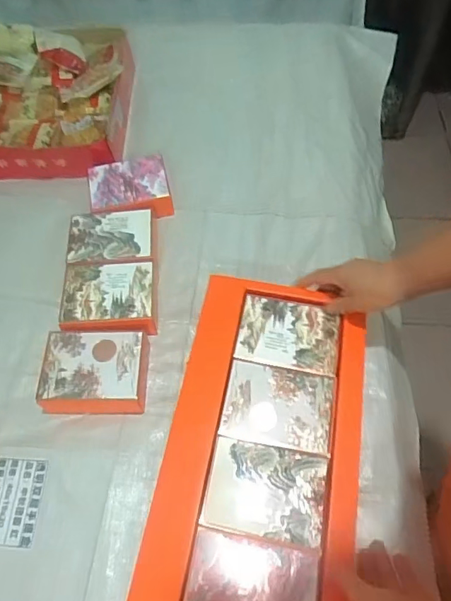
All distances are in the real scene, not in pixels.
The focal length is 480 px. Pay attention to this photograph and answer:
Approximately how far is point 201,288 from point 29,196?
33.7 centimetres

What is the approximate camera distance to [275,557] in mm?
493

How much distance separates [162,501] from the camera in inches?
20.12

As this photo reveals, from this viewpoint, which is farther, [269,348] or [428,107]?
[428,107]

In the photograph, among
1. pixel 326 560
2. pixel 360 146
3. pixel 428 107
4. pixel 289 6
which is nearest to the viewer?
pixel 326 560

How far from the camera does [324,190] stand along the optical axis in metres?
0.833

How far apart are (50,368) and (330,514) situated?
1.206 ft

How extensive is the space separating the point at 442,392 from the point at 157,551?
3.675ft

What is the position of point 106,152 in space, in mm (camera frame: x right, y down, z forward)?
(-194, -241, 761)

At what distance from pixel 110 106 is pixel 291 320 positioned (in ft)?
1.670

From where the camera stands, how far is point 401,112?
1770 mm

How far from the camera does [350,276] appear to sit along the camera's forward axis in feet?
1.964

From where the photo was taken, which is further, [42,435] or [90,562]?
[42,435]

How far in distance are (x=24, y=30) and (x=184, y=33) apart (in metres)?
0.310

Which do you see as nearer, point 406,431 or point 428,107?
point 406,431

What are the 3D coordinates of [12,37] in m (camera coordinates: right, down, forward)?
(-0.395, -0.487, 0.853)

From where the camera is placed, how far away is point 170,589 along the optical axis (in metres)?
0.472

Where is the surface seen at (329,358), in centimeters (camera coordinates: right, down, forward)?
(12.9, 7.2, 60.4)

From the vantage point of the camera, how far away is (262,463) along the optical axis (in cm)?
53.7

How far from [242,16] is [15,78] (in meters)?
0.736

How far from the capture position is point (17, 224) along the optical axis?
0.756m

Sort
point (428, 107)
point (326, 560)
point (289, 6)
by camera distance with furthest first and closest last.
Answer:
point (428, 107) > point (289, 6) > point (326, 560)

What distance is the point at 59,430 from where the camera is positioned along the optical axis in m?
0.600
